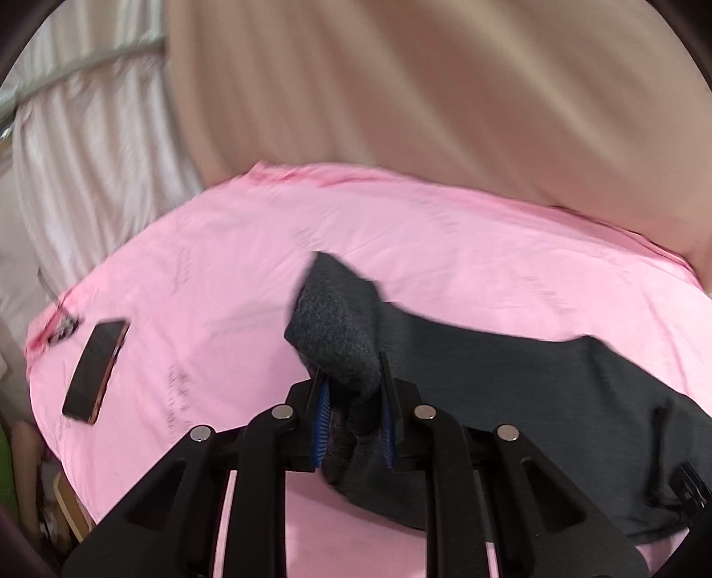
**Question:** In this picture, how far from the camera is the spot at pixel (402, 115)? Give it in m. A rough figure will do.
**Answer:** It's about 0.40 m away.

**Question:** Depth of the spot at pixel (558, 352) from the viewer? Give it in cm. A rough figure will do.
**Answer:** About 21 cm.

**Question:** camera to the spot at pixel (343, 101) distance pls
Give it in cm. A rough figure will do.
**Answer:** The depth is 42 cm.

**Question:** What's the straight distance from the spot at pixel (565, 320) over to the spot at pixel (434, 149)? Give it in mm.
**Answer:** Best guess: 355 mm.

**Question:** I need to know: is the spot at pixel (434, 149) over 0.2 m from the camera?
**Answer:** Yes.

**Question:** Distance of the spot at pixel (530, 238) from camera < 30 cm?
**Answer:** No.

